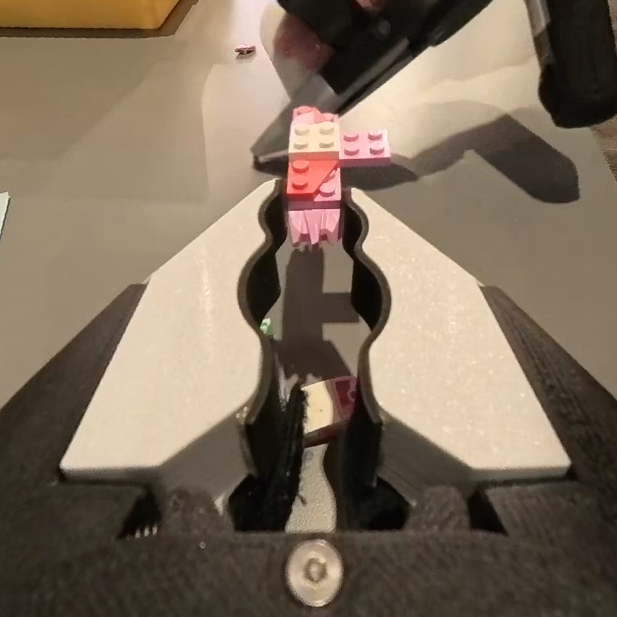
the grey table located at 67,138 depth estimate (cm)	29.6
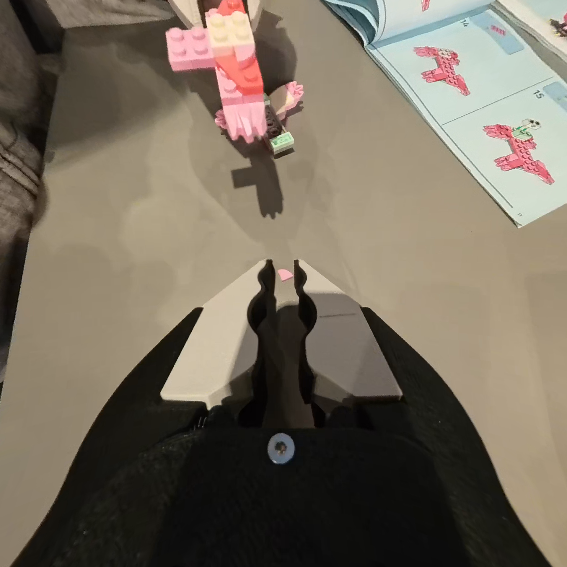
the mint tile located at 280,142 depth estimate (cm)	16.9
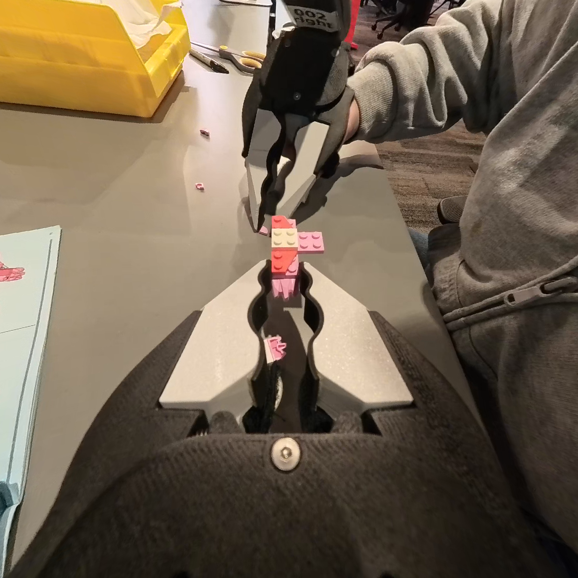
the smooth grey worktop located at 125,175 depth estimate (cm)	26.1
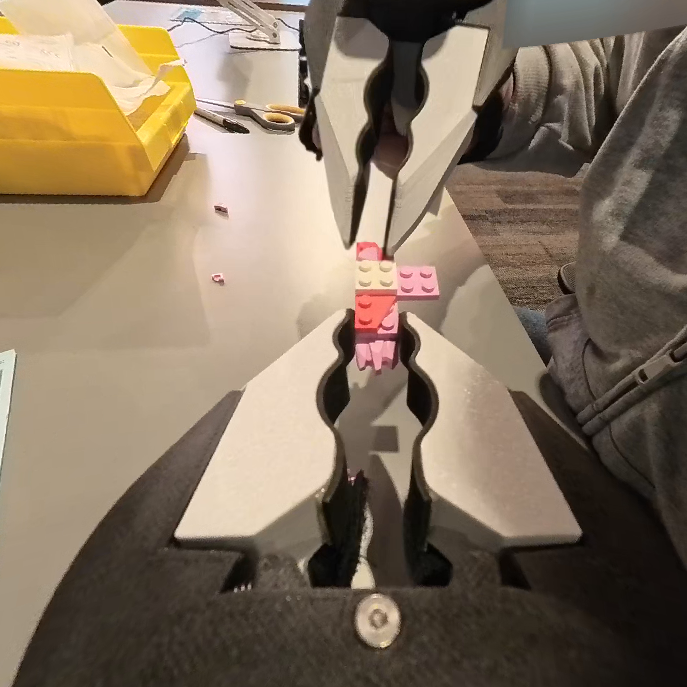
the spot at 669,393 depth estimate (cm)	15.5
